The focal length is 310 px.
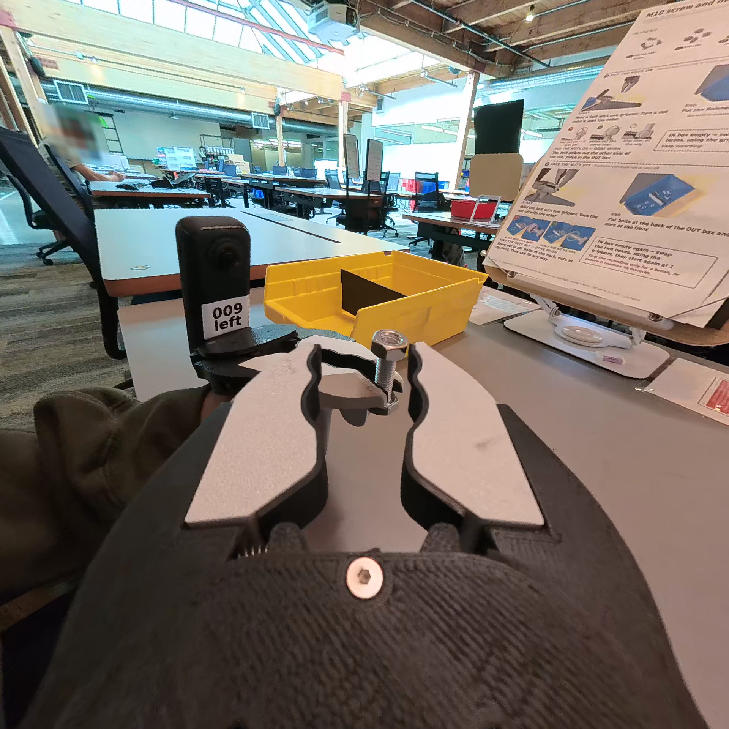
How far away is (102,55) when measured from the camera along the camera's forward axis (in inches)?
183.92

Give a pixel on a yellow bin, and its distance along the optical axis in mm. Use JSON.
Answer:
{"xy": [414, 311], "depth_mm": 403}

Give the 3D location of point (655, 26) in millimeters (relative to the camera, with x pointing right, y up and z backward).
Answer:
(427, 497, -449)

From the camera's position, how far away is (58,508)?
0.19m

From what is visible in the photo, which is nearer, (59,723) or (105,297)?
(59,723)

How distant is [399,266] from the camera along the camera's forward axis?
61.8cm

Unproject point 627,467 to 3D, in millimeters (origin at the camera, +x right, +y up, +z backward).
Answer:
(255, -100, -296)

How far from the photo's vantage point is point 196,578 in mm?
53

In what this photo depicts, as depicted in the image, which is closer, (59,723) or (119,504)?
(59,723)

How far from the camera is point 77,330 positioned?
195.7cm

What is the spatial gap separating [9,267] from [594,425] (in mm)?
4597

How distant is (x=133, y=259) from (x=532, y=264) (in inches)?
31.01

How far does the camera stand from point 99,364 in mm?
1634

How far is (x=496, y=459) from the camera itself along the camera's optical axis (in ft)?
0.25

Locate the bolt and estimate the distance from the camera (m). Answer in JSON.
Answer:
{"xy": [384, 373], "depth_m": 0.152}

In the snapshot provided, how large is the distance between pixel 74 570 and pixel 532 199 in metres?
0.69

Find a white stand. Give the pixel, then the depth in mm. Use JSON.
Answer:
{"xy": [581, 347], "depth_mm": 509}

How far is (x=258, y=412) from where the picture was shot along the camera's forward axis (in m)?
0.09

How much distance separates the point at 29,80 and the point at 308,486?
7604 mm

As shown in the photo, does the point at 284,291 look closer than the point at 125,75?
Yes
